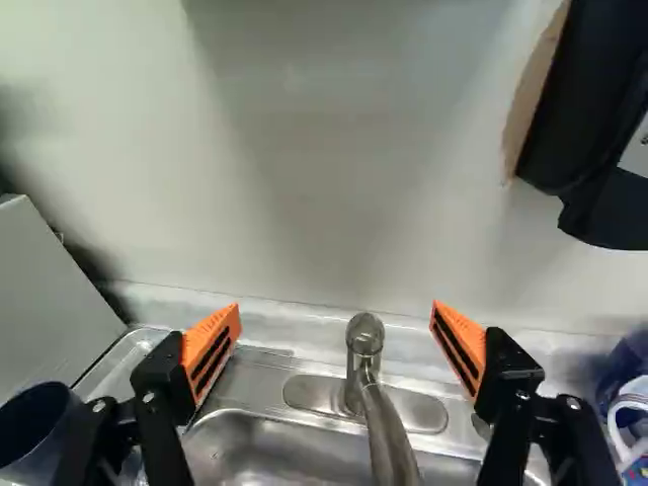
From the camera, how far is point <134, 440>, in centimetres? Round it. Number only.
11

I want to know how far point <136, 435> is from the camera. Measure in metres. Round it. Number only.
0.11

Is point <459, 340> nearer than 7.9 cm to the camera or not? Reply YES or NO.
NO

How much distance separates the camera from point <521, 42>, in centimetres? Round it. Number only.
20

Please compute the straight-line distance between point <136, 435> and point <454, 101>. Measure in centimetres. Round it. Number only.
34

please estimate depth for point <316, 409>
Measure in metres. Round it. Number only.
0.38

